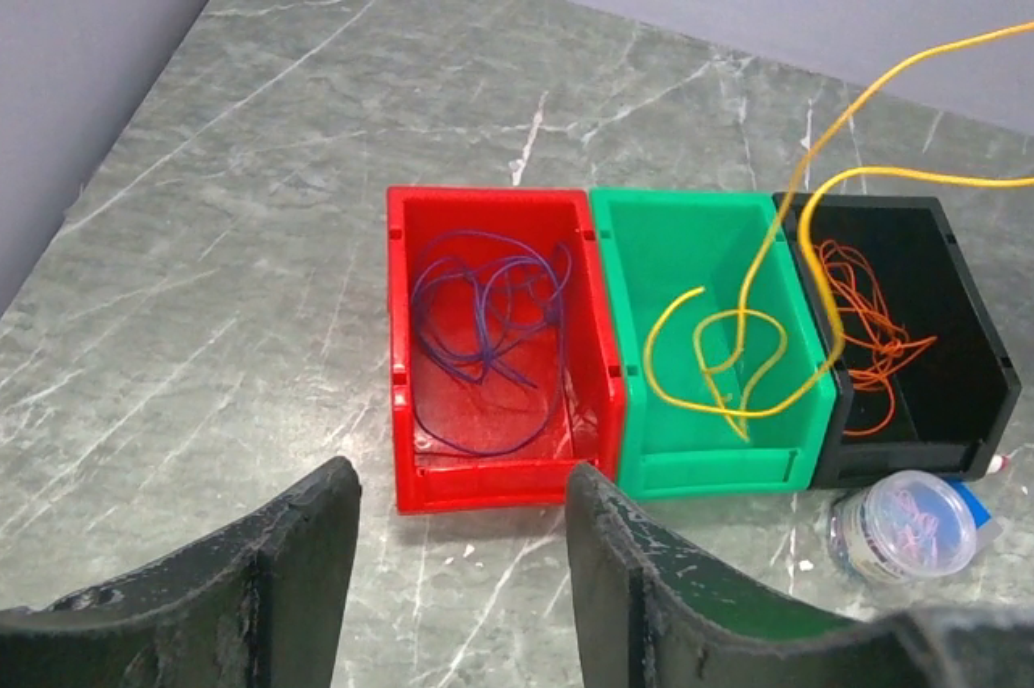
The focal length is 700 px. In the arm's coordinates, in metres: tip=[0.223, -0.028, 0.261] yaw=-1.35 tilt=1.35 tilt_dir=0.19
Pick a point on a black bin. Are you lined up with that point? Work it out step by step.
Black bin: at (955, 387)
Spot straight below the gripper: (407, 630)
Gap right in the image ≈ 0.334 m
Gap up in the image ≈ 0.150 m
Image right, in the arm's axes = (cos(yaw), sin(yaw)) = (cos(-1.35), sin(-1.35)) = (0.219, -0.976)
Image up, in the arm's axes = (-sin(yaw), cos(yaw)) = (0.976, 0.219)
Move = gap right × image right + gap up × image up = 0.334 × (0.219, -0.976) + 0.150 × (0.976, 0.219) = (0.220, -0.293) m
Goal = tip + move = (0.223, -0.028) + (0.220, -0.293) = (0.443, -0.321) m
Length of the move = √(0.220² + (-0.293)²) = 0.366 m
Lined up (within 0.02 m)? 0.366 ≥ 0.02, so no
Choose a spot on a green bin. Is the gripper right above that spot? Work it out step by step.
Green bin: at (679, 237)
Spot straight below the gripper: (407, 630)
Gap right in the image ≈ 0.156 m
Gap up in the image ≈ 0.240 m
Image right, in the arm's axes = (cos(yaw), sin(yaw)) = (cos(-1.35), sin(-1.35)) = (0.219, -0.976)
Image up, in the arm's axes = (-sin(yaw), cos(yaw)) = (0.976, 0.219)
Move = gap right × image right + gap up × image up = 0.156 × (0.219, -0.976) + 0.240 × (0.976, 0.219) = (0.268, -0.100) m
Goal = tip + move = (0.223, -0.028) + (0.268, -0.100) = (0.491, -0.128) m
Length of the move = √(0.268² + (-0.100)²) = 0.286 m
Lined up (within 0.02 m)? 0.286 ≥ 0.02, so no
